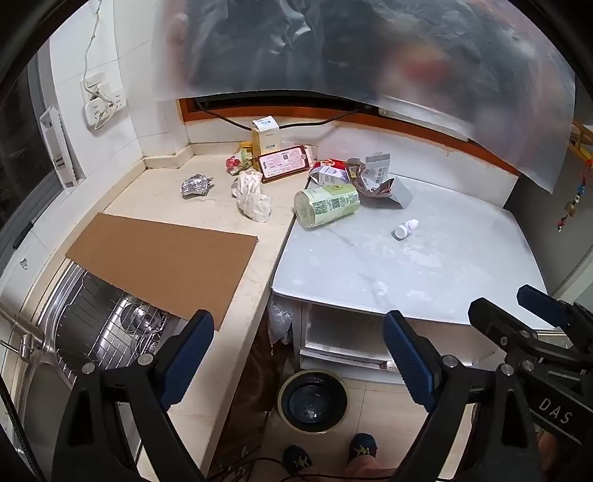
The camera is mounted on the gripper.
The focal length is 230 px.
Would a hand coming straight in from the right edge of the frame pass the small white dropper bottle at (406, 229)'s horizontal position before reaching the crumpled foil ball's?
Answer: yes
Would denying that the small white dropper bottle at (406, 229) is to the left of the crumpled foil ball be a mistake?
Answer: no
